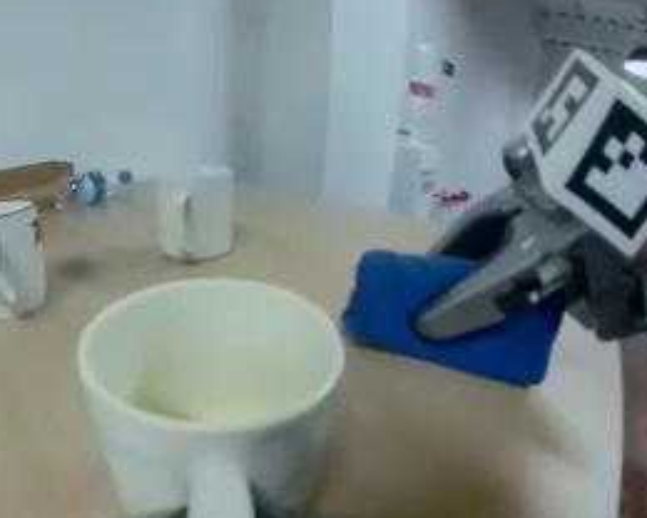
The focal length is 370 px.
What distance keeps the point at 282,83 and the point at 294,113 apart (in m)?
0.106

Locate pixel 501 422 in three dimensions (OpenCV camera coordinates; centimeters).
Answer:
(11.5, 9.5, 22.4)

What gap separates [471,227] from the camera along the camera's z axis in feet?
0.981

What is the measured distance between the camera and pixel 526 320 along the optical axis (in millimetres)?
250

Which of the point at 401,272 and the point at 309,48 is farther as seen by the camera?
the point at 309,48

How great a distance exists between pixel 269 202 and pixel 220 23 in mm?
677

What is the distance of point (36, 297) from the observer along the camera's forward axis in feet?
0.840

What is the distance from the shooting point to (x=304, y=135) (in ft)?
3.879

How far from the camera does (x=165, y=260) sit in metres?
0.394

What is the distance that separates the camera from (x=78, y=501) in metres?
0.118

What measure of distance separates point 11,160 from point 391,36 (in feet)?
4.242

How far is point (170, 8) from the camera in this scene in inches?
33.94

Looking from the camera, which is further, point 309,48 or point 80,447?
point 309,48

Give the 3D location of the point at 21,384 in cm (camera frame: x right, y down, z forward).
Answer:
(-18.7, 7.6, 17.4)

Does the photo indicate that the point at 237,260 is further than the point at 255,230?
No

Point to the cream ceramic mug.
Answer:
(212, 379)

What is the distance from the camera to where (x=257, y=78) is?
117.5cm

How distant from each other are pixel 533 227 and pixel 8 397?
0.345m
